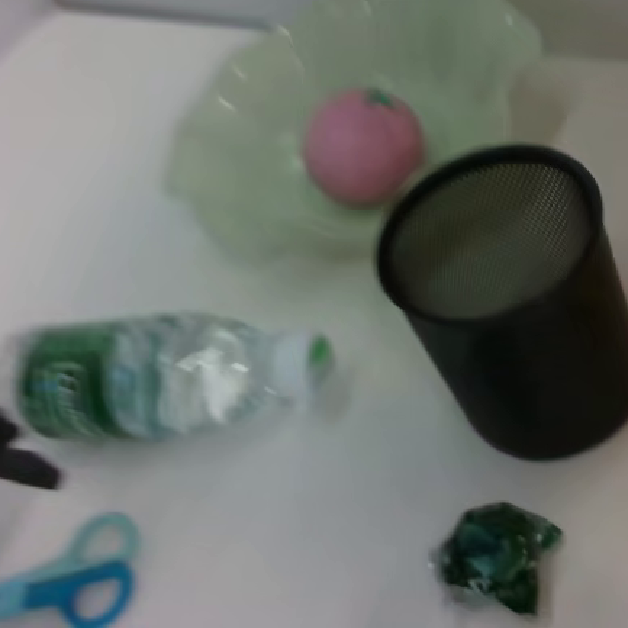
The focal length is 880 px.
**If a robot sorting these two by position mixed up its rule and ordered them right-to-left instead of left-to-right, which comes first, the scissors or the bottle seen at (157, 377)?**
the bottle

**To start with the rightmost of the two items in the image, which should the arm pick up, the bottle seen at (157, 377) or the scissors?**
the bottle

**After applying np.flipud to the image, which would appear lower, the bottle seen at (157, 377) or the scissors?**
the bottle

